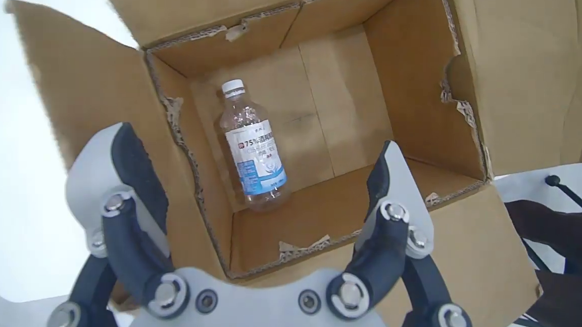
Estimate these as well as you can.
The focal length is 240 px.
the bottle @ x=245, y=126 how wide It's about 5.9 centimetres across.
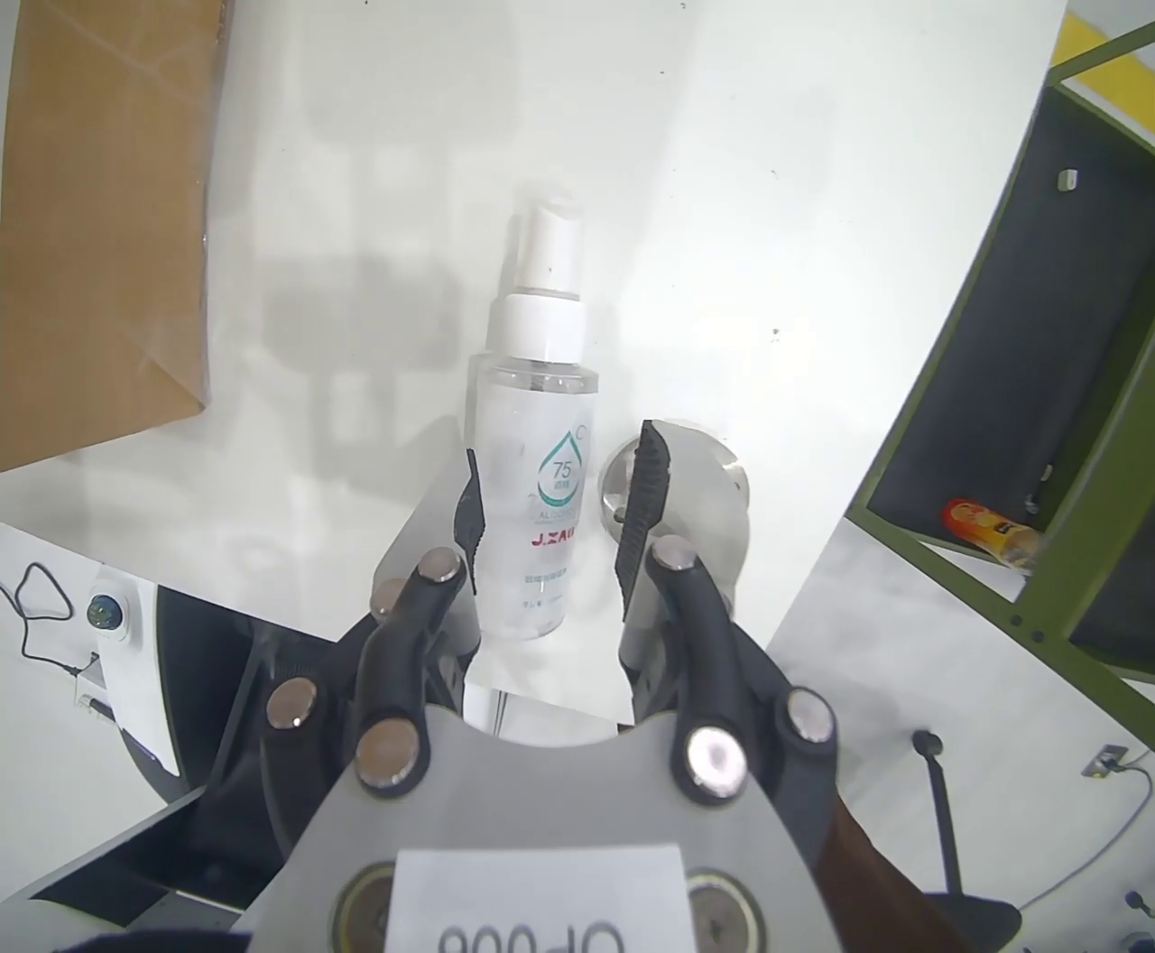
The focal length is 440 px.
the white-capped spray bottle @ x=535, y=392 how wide It's about 3.8 centimetres across.
